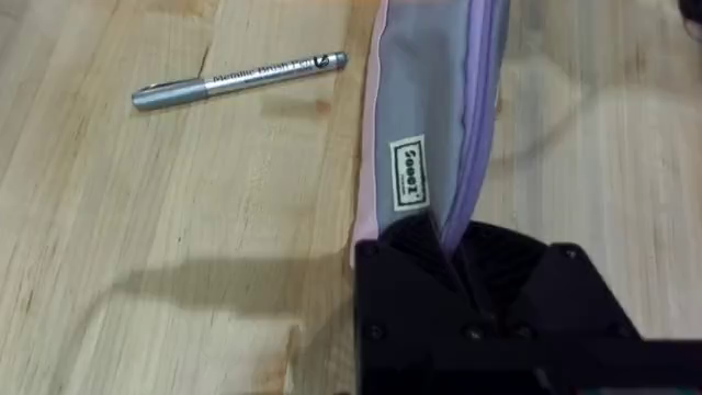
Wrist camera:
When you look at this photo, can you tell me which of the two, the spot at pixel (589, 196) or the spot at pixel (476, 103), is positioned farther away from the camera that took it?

The spot at pixel (589, 196).

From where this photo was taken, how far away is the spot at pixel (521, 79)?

31.1 cm.

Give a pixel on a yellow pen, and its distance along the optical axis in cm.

Yellow pen not visible.

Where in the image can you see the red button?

Not found.

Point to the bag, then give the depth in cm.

(406, 172), 20.1 cm

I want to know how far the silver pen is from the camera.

26.8 cm.

